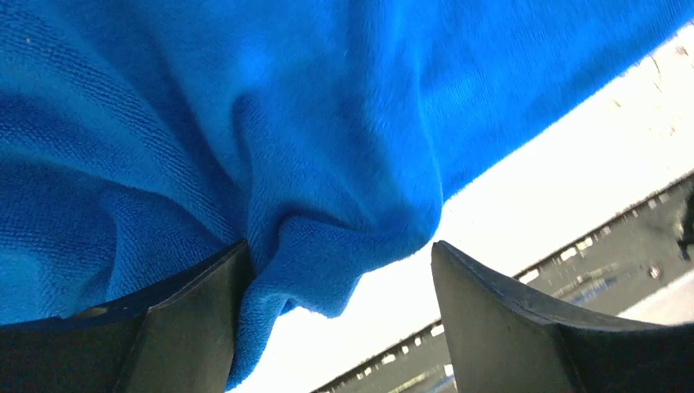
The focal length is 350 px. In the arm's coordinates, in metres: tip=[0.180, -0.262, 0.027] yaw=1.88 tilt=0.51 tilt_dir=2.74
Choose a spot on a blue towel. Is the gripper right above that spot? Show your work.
Blue towel: at (282, 124)
Going straight down, the gripper lands at: (342, 246)
Gap right in the image: about -0.019 m
Gap up in the image: about 0.052 m
Image right, in the arm's axes = (cos(yaw), sin(yaw)) = (cos(1.88), sin(1.88)) = (-0.304, 0.953)
Image up, in the arm's axes = (-sin(yaw), cos(yaw)) = (-0.953, -0.304)
Move = gap right * image right + gap up * image up = -0.019 * (-0.304, 0.953) + 0.052 * (-0.953, -0.304) = (-0.044, -0.034) m
New position = tip + move = (0.180, -0.262) + (-0.044, -0.034) = (0.136, -0.296) m
Length of the move = sqrt((-0.044)^2 + (-0.034)^2) = 0.056 m
Lined up (within 0.02 m)? 0.056 >= 0.02, so no
